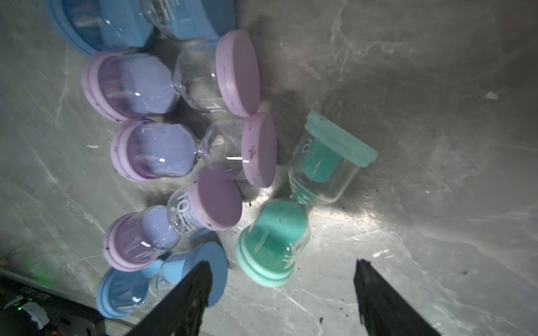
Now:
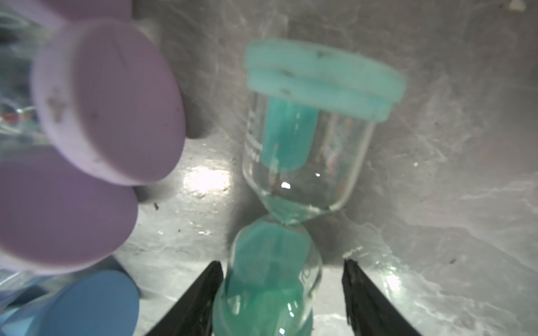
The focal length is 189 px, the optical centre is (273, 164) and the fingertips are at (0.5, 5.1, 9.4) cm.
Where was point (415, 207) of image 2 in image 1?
[429, 223]
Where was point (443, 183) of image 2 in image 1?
[450, 207]
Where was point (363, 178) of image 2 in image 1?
[387, 198]
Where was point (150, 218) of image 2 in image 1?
[246, 211]
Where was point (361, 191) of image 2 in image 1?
[386, 208]
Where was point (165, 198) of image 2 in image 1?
[256, 199]
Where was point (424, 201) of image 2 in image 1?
[436, 219]
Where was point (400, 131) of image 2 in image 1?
[415, 169]
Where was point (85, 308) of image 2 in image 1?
[206, 262]
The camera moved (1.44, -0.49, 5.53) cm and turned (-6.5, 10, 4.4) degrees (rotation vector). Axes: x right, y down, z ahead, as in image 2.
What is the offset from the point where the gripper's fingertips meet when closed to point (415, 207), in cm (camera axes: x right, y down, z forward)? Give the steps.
In image 1: (429, 223)
Lens distortion: small
Without the rotation = (429, 223) rotated by (6.5, -10, -4.4) degrees = (380, 186)
Parallax in x = 380 - 415 = -35 px
Pixels from centre = 380 - 273 = 107 px
Depth = (focal length · move right - pixels from centre · move ahead) / parallax = (189 · 1.44 - 107 · 5.53) / (-35) = (272.16 - 591.71) / (-35) = -319.55 / (-35) = 9.1 cm
Right of the camera = (x - centre x) · depth / focal length = (415 - 273) · 9.1 / 189 = 6.8 cm
Down from the camera = (y - centre y) · depth / focal length = (207 - 164) · 9.1 / 189 = 2.1 cm
From the fingertips = (right, down, depth) - fingertips = (6.8, 2.1, 9.1) - (0.5, 5.1, 9.4) = (6.3, -3.0, -0.3) cm
If I closed now, would that point be between the fingertips? no
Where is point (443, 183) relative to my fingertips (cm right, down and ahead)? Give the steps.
In image 1: (450, 207)
Lens distortion: small
Without the rotation = (450, 207) rotated by (6.5, -10, -4.4) degrees = (396, 170)
Parallax in x = 396 - 443 = -47 px
Pixels from centre = 396 - 273 = 123 px
Depth = (focal length · move right - pixels from centre · move ahead) / parallax = (189 · 1.44 - 123 · 5.53) / (-47) = (272.16 - 680.19) / (-47) = -408.03 / (-47) = 8.7 cm
Right of the camera = (x - centre x) · depth / focal length = (443 - 273) · 8.7 / 189 = 7.8 cm
Down from the camera = (y - centre y) · depth / focal length = (183 - 164) · 8.7 / 189 = 0.9 cm
From the fingertips = (right, down, depth) - fingertips = (7.8, 0.9, 8.7) - (0.5, 5.1, 9.4) = (7.3, -4.2, -0.7) cm
If I closed now, would that point be between the fingertips? no
